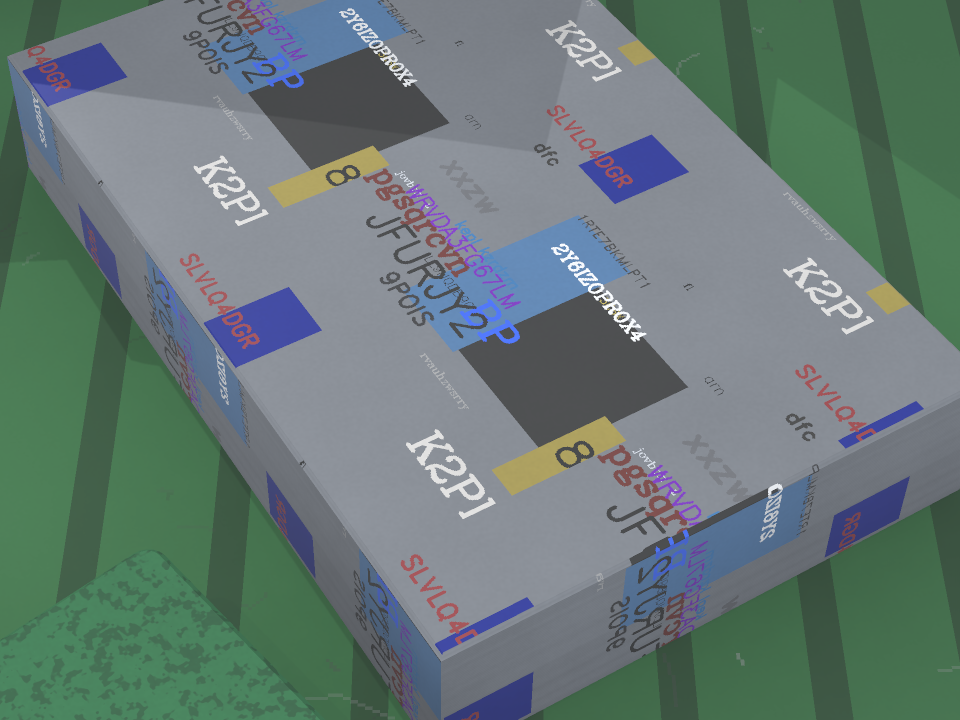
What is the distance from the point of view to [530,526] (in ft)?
1.09

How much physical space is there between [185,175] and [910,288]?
14.3 centimetres

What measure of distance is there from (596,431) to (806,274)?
5.3 cm

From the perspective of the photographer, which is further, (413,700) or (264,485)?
(264,485)

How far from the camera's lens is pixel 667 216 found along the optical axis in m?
0.38

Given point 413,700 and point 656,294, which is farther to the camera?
point 656,294

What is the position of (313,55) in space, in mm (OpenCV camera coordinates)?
(-32, -59, 409)

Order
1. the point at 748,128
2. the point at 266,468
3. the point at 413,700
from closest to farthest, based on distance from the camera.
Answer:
the point at 413,700 < the point at 266,468 < the point at 748,128

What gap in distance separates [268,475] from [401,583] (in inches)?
1.81

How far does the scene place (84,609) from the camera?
0.33m

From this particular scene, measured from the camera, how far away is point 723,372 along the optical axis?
35.5 centimetres

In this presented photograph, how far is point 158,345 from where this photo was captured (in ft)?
1.29

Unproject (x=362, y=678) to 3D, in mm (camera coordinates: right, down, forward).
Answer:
(-20, 53, 350)

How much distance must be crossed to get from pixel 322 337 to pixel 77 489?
0.181 feet

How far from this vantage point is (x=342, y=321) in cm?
36.2

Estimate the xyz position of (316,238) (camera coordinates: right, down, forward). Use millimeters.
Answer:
(-29, -22, 375)

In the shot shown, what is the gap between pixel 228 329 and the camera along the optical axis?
0.36 metres

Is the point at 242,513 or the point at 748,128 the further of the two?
the point at 748,128

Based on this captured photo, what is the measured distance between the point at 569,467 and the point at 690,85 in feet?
0.45

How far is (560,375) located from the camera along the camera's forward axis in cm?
35.4

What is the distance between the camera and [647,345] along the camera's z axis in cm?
35.9

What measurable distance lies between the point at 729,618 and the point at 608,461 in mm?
39

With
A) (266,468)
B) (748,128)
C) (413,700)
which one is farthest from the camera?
(748,128)
